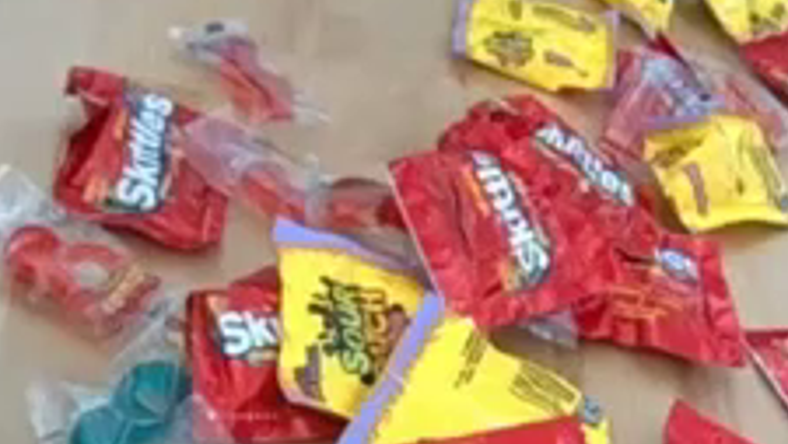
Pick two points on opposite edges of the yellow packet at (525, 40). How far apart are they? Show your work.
Actual size ≈ 7.9 cm
Edge pixels: (456, 27), (615, 58)
Size in the image = sqrt((615 - 456)^2 + (58 - 27)^2) = 162 px
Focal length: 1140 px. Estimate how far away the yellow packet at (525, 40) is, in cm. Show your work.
Distance = focal length * actual size / size in the image = 1140 * 7.9 / 162 = 55.6 cm
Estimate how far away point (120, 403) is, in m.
0.335
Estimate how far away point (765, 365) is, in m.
0.427
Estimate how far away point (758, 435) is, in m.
0.403
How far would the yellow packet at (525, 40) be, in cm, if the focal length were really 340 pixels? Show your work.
Distance = focal length * actual size / size in the image = 340 * 7.9 / 162 = 16.6 cm
